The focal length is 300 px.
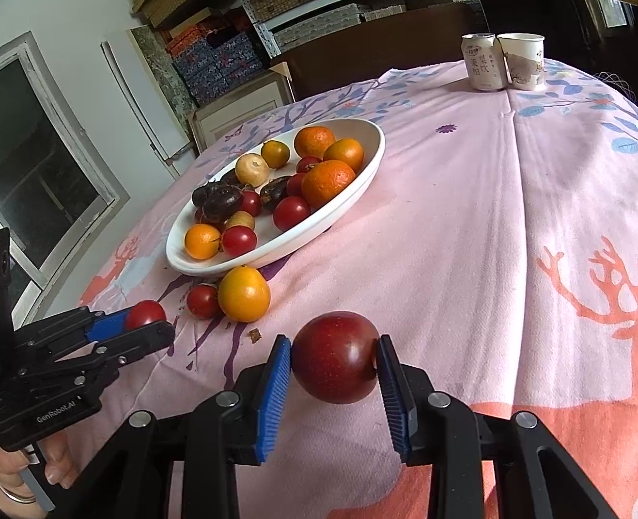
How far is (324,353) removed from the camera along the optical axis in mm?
111

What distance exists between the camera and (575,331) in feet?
0.345

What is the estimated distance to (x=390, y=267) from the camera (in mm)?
194

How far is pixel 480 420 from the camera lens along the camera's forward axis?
6.6cm

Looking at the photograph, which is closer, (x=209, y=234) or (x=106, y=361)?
(x=106, y=361)

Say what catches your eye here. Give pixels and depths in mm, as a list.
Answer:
- dark red plum (335, 357): 109 mm

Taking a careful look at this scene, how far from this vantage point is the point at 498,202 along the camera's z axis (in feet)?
0.619

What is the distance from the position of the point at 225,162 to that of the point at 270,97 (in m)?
0.865

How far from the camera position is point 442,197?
0.221 metres

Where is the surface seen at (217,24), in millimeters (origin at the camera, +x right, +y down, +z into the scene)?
(-595, -1325, 1228)

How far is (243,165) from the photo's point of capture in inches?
13.46

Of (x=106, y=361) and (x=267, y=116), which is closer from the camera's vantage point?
(x=106, y=361)

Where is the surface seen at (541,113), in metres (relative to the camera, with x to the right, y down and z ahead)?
(0.257, -0.175, 0.246)

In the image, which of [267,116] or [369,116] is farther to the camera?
[267,116]

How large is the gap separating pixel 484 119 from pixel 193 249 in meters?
0.350

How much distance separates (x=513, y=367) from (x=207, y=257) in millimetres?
267

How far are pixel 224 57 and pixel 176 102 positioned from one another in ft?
1.249

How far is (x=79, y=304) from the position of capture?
15.26 inches
